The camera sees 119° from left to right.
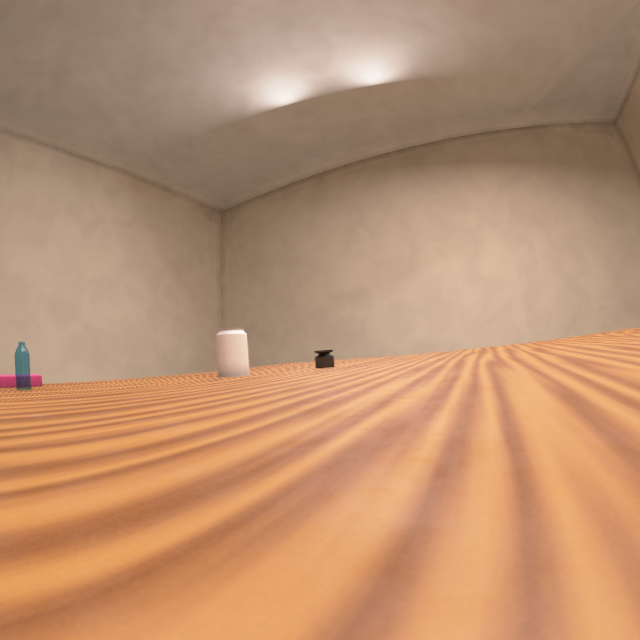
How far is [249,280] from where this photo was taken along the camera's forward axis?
4.02 m

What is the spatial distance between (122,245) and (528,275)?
4242mm

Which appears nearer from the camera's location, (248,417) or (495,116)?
(248,417)

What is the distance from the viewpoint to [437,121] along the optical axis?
8.436ft

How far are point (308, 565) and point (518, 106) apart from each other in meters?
3.65

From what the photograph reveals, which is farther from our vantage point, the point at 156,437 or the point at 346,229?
the point at 346,229

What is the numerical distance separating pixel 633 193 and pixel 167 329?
5566mm

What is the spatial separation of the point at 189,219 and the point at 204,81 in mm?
2184

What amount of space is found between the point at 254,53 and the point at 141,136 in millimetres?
1480

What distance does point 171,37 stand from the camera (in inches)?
52.75

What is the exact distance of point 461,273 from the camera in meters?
2.79

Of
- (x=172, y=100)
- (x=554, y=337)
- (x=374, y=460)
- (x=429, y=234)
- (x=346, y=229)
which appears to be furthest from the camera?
(x=346, y=229)

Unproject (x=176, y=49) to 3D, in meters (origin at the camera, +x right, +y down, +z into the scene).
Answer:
(-1.059, -1.996, 1.466)

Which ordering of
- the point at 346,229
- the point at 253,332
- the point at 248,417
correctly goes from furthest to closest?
1. the point at 253,332
2. the point at 346,229
3. the point at 248,417

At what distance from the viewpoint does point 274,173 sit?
3.52 m

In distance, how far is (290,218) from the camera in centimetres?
376.5

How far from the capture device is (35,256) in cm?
194.8

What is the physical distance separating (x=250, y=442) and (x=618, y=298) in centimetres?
346.7

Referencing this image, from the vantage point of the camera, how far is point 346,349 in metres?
3.32

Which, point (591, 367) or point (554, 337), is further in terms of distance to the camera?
point (554, 337)

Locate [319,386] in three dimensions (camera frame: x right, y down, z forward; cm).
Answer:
(-0.1, 10.2, 46.5)

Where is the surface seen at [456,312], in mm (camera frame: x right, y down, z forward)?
(1331, -73, 2799)

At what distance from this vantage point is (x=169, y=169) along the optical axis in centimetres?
304.7
